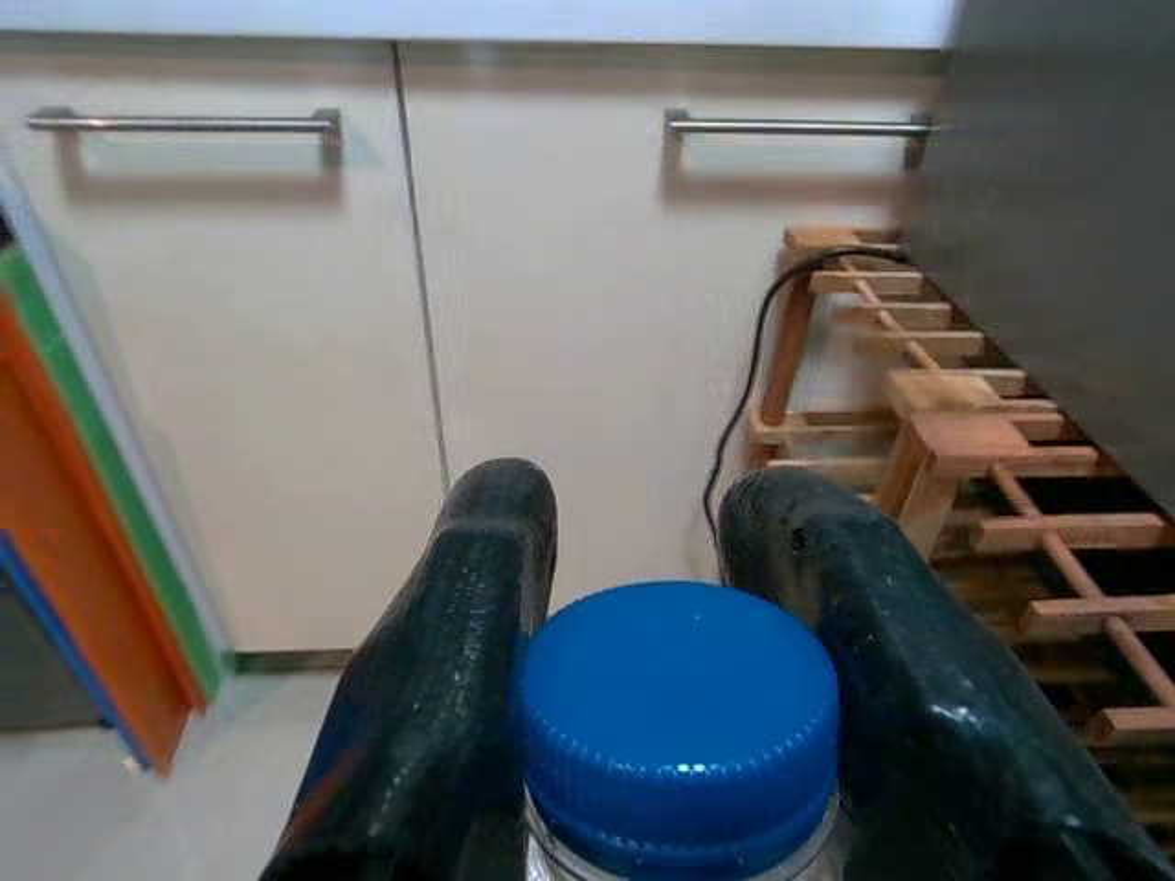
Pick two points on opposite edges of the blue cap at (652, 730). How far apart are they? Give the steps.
Actual size ≈ 2.6 cm
Edge pixels: (522, 730), (838, 730)
Apparent size = 838 − 522 = 316 px
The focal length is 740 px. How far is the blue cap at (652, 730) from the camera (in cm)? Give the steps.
Depth = focal length × actual size / apparent size = 740 × 2.6 / 316 = 6.1 cm
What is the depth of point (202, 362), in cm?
66.6
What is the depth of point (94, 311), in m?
0.63
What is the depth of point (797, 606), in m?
0.08
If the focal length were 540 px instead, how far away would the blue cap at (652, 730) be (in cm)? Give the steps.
Depth = focal length × actual size / apparent size = 540 × 2.6 / 316 = 4.4 cm
